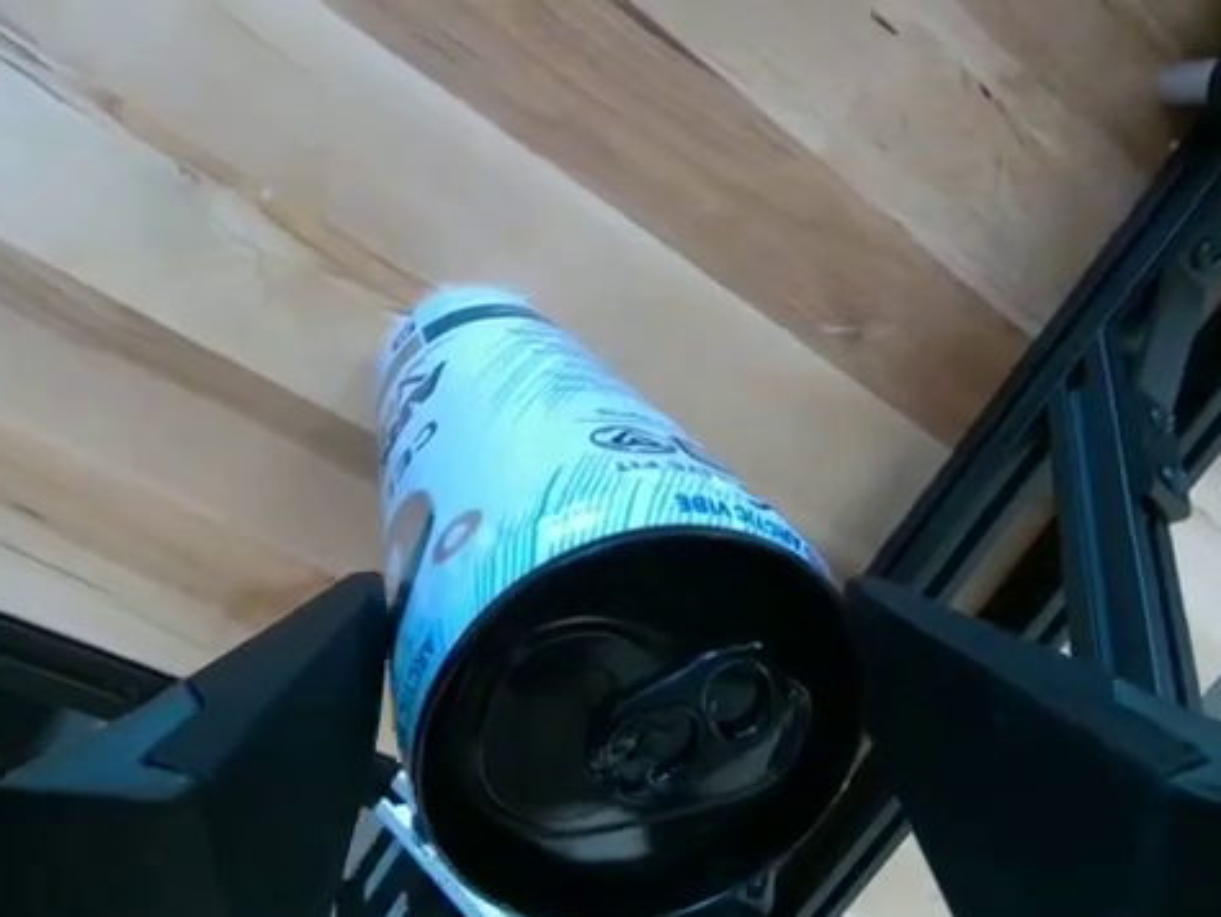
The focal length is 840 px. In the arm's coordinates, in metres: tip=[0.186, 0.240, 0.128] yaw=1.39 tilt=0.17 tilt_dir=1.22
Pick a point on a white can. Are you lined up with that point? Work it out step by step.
White can: pixel (580, 606)
Going straight down, the gripper lands at: (638, 608)
Gap right in the picture ≈ -0.010 m
Gap up in the picture ≈ 0.008 m
Picture right, in the arm's axes = (cos(yaw), sin(yaw)) = (cos(1.39), sin(1.39)) = (0.180, 0.984)
Picture up, in the arm's axes = (-sin(yaw), cos(yaw)) = (-0.984, 0.180)
Move = gap right × picture right + gap up × picture up = -0.010 × (0.180, 0.984) + 0.008 × (-0.984, 0.180) = (-0.010, -0.008) m
Goal = tip + move = (0.186, 0.240) + (-0.010, -0.008) = (0.176, 0.232) m
Distance to move = √((-0.010)² + (-0.008)²) = 0.013 m
Lined up (within 0.02 m)? 0.013 < 0.02, so yes
